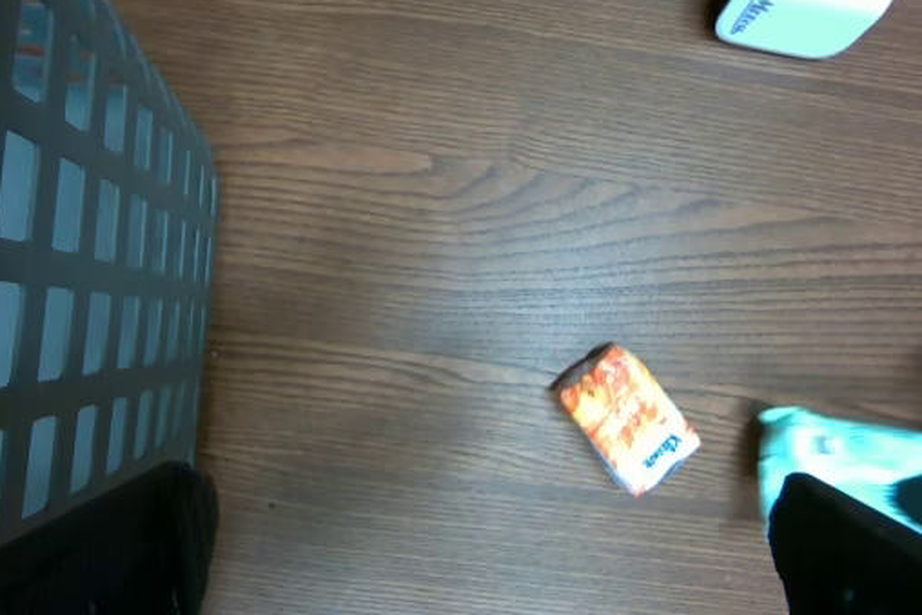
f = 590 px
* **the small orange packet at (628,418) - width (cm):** 5.1
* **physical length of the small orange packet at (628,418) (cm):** 8.1
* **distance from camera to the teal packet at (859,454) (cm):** 33.1
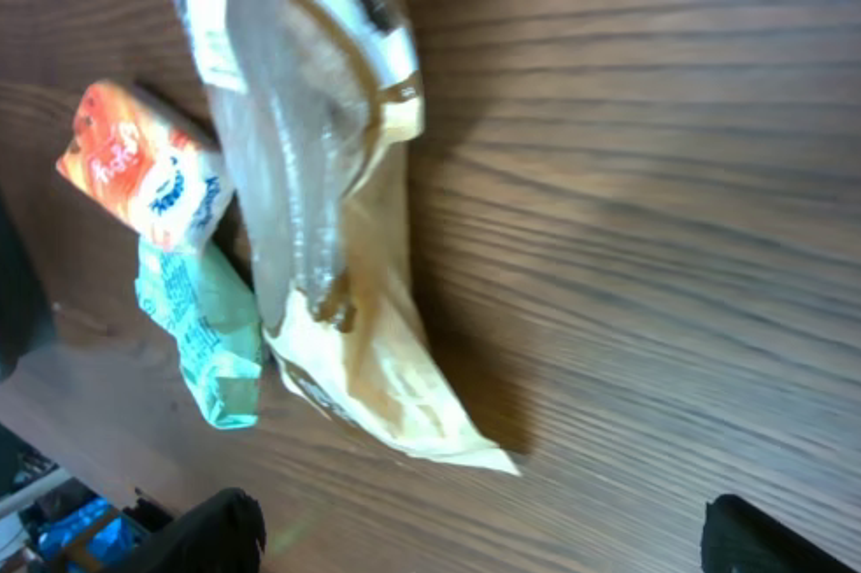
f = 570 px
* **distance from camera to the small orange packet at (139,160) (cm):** 24.4
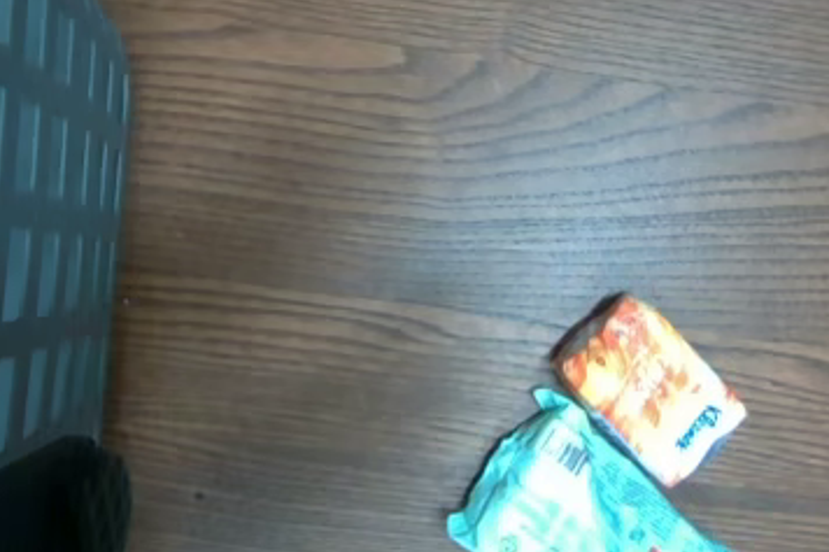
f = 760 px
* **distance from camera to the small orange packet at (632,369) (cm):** 33.8
